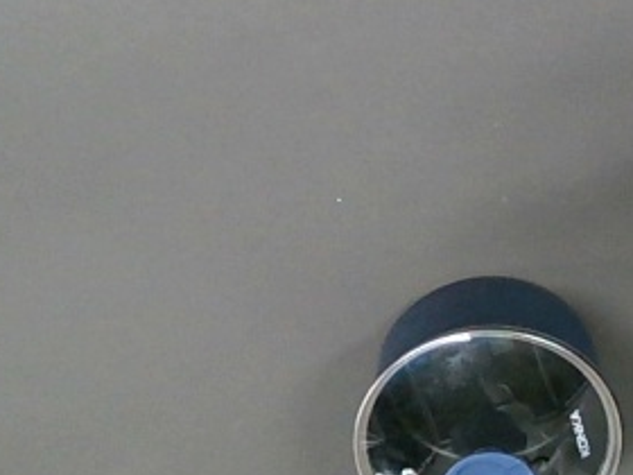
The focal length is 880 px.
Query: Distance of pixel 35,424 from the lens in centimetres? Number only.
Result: 70.2
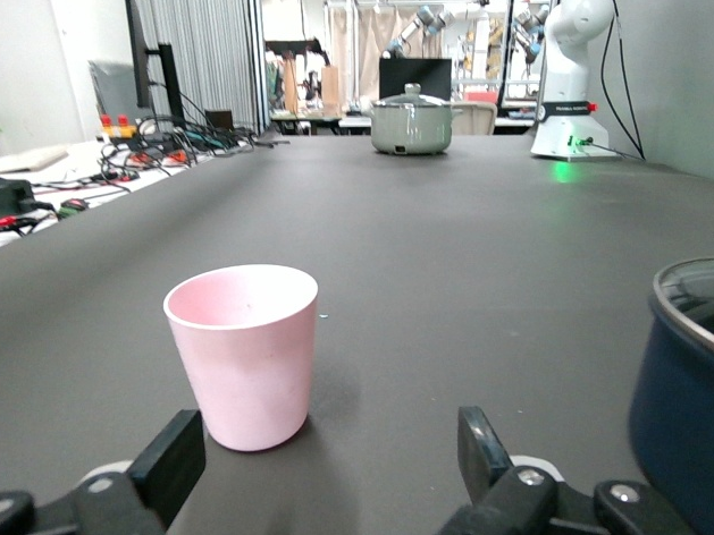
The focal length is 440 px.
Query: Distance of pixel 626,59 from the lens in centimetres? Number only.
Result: 112.6
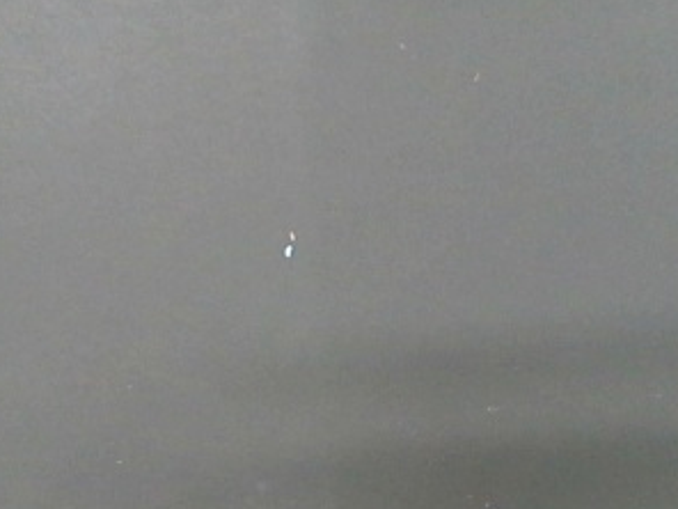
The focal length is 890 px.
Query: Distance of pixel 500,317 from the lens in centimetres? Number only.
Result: 56.2
